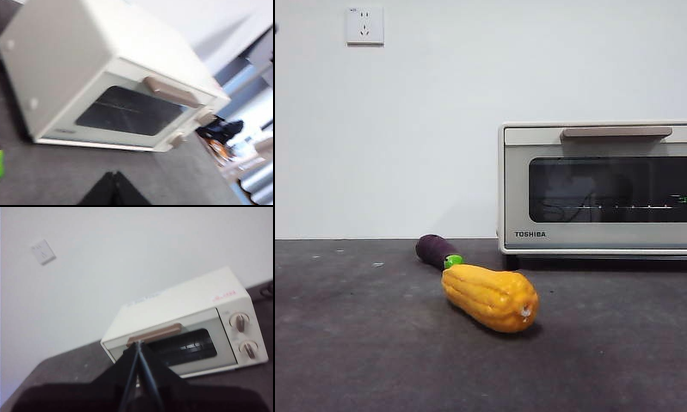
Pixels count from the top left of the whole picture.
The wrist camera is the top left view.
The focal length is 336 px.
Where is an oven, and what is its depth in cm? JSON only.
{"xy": [93, 76], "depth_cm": 40.4}
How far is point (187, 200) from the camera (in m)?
0.714
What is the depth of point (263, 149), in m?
1.791
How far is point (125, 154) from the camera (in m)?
0.662
